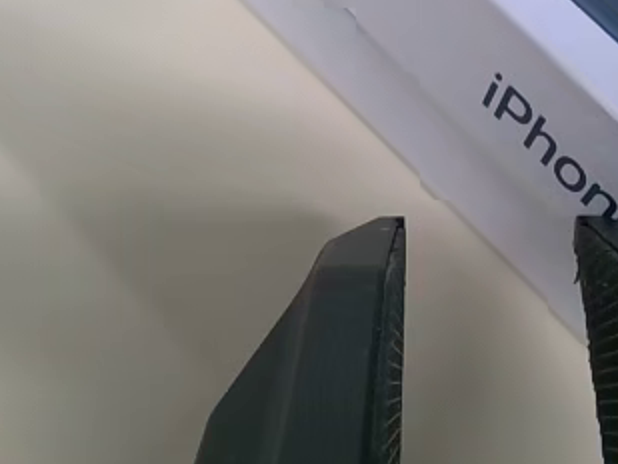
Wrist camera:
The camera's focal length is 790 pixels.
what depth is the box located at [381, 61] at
It's about 121 millimetres away.

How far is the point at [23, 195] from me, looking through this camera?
Roughly 123 millimetres.

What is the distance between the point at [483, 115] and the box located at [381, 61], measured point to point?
About 26 millimetres apart.

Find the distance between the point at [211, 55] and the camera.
Close to 140 millimetres.

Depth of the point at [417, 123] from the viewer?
Close to 123 millimetres.

